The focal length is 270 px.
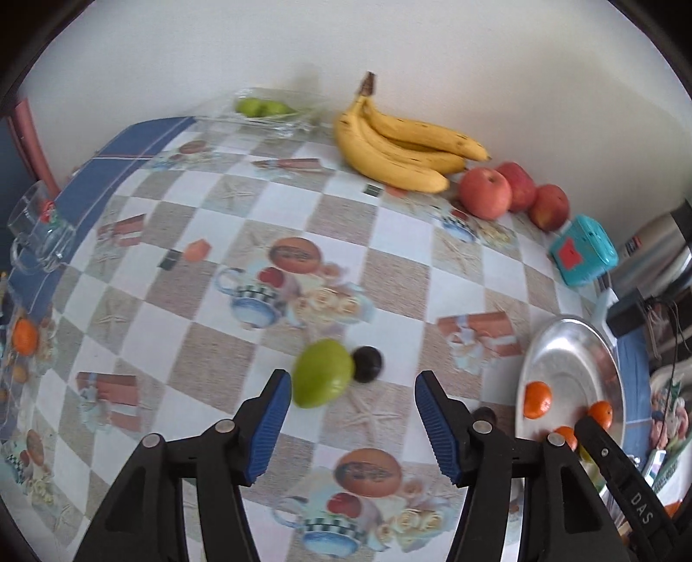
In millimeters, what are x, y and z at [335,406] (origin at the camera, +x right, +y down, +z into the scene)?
(-11, 78, 192)

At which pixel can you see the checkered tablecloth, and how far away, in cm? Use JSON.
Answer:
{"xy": [389, 276], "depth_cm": 24.8}

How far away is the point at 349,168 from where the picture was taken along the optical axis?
31.9 cm

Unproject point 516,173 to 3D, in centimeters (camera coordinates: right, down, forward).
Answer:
(24.3, -19.2, 29.9)

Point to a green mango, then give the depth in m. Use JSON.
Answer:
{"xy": [322, 378], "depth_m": 0.169}

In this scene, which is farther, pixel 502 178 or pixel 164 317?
pixel 502 178

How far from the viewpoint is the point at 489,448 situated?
0.063 meters

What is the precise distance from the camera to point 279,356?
203 millimetres

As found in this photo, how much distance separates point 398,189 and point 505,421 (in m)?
0.290

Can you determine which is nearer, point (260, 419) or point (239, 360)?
point (260, 419)

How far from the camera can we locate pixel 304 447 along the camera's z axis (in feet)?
0.571

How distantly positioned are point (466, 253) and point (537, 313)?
0.380ft

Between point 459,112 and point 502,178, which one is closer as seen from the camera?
point 502,178

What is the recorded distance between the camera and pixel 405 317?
0.762 ft

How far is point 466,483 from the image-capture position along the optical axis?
6.1 centimetres

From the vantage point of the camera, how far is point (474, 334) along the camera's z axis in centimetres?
23.5

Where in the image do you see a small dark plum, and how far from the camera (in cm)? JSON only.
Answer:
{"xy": [367, 363], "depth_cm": 18.8}

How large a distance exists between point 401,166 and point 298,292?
199mm

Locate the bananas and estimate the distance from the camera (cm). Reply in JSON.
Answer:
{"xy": [402, 147], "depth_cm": 32.8}

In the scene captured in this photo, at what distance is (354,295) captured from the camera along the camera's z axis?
0.771 ft

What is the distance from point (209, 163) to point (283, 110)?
148 mm
